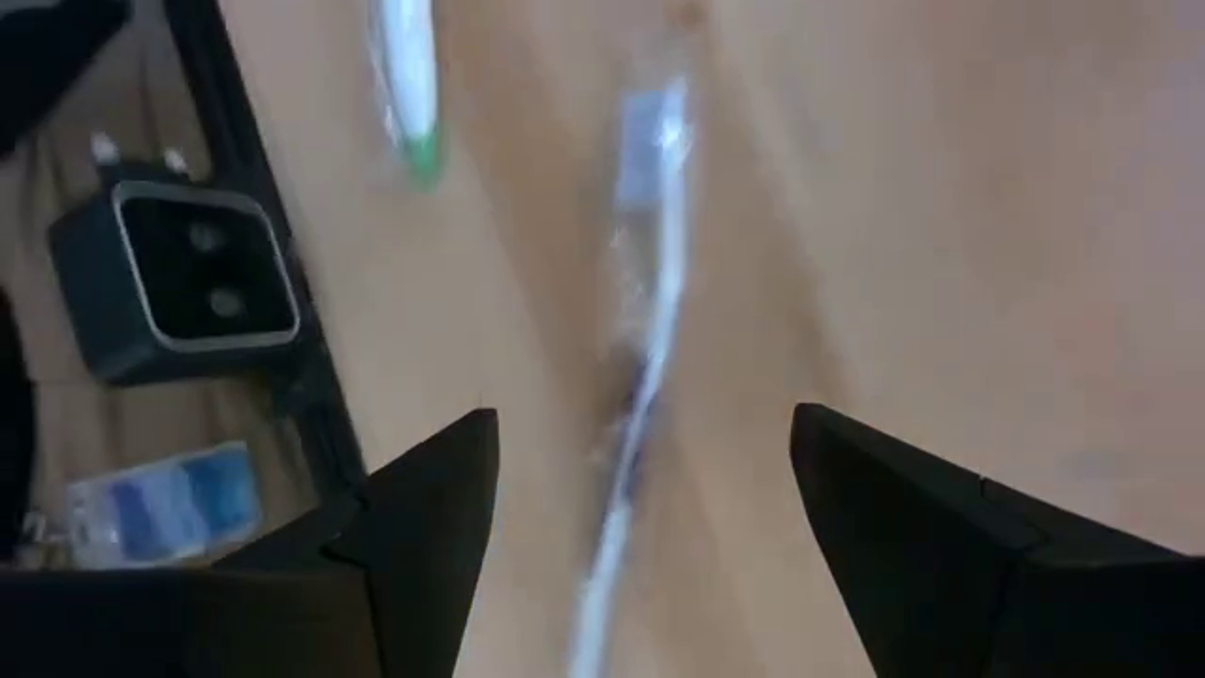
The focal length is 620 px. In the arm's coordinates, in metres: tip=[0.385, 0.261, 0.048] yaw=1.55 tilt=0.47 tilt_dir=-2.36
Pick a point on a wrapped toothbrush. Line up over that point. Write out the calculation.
Wrapped toothbrush: at (637, 358)
Spot straight below the gripper: (711, 396)
Gap right in the picture ≈ -0.019 m
Gap up in the picture ≈ 0.010 m
Picture right, in the arm's axes = (cos(yaw), sin(yaw)) = (cos(1.55), sin(1.55)) = (0.021, 1.000)
Picture up, in the arm's axes = (-sin(yaw), cos(yaw)) = (-1.000, 0.021)
Move = gap right × picture right + gap up × picture up = -0.019 × (0.021, 1.000) + 0.010 × (-1.000, 0.021) = (-0.010, -0.019) m
New position = tip + move = (0.385, 0.261) + (-0.010, -0.019) = (0.375, 0.242) m
Distance to move = √((-0.010)² + (-0.019)²) = 0.021 m
Lined up already (within 0.02 m)? 0.021 ≥ 0.02, so no
